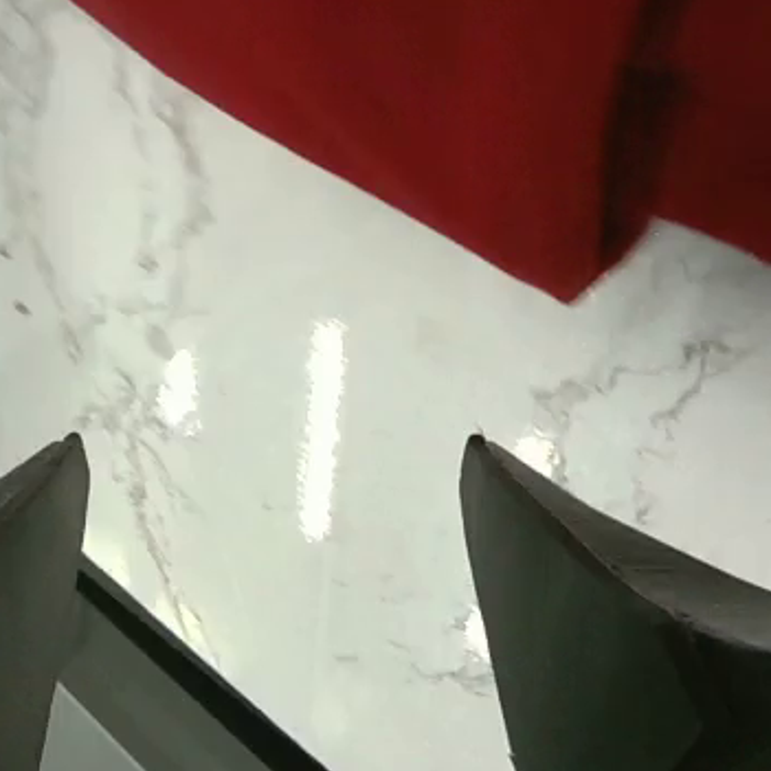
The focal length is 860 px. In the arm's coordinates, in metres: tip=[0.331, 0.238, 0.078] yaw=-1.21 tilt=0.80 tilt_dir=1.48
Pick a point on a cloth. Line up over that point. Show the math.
Cloth: pixel (554, 31)
Going straight down, the gripper lands at: (488, 311)
Offset right in the image ≈ 0.017 m
Offset up in the image ≈ 0.066 m
Image right, in the arm's axes = (cos(yaw), sin(yaw)) = (cos(-1.21), sin(-1.21)) = (0.353, -0.936)
Image up, in the arm's axes = (-sin(yaw), cos(yaw)) = (0.936, 0.353)
Move = offset right * image right + offset up * image up = 0.017 * (0.353, -0.936) + 0.066 * (0.936, 0.353) = (0.068, 0.007) m
Target = tip + move = (0.331, 0.238) + (0.068, 0.007) = (0.399, 0.245) m
Length of the move = sqrt(0.068^2 + 0.007^2) = 0.068 m
Lined up before the move (within 0.02 m)? 0.068 >= 0.02, so no
